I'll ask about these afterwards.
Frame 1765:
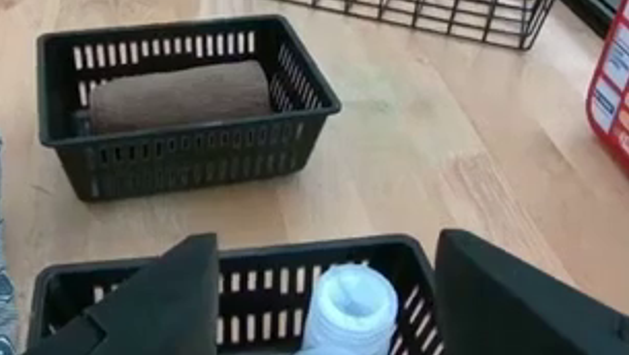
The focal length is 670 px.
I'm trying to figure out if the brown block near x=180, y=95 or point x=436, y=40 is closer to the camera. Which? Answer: the brown block near x=180, y=95
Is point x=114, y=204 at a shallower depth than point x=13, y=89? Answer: yes
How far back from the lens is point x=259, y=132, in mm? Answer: 353 mm
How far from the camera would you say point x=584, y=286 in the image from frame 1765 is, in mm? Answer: 350 mm
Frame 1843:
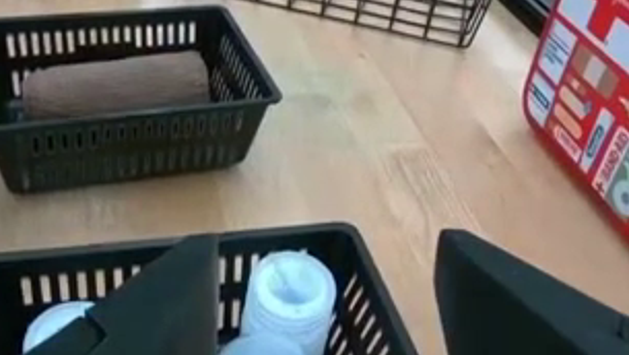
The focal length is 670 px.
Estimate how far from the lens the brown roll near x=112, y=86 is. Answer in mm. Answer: 377 mm
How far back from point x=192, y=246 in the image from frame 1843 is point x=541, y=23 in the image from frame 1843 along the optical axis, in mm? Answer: 488 mm
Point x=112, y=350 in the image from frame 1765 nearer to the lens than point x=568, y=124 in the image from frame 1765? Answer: yes
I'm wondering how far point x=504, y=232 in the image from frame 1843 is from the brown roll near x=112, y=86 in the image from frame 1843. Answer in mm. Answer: 235 mm
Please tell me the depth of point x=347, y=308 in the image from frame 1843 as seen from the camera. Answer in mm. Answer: 270 mm
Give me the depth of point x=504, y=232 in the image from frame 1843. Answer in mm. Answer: 375 mm
